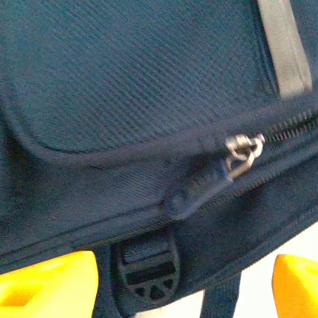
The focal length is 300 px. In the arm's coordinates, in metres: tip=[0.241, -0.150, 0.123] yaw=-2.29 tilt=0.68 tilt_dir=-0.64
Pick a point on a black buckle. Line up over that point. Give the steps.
Black buckle: at (145, 267)
Going straight down, the gripper lands at: (191, 255)
Gap right in the picture ≈ -0.020 m
Gap up in the picture ≈ -0.006 m
Picture right, in the arm's axes = (cos(yaw), sin(yaw)) = (cos(-2.29), sin(-2.29)) = (-0.659, -0.752)
Picture up, in the arm's axes = (-sin(yaw), cos(yaw)) = (0.752, -0.659)
Move = gap right × picture right + gap up × picture up = -0.020 × (-0.659, -0.752) + (-0.006) × (0.752, -0.659) = (0.009, 0.019) m
New position = tip + move = (0.241, -0.150) + (0.009, 0.019) = (0.250, -0.131) m
Length of the move = √(0.009² + 0.019²) = 0.021 m
Lined up already (within 0.02 m)? 0.021 ≥ 0.02, so no
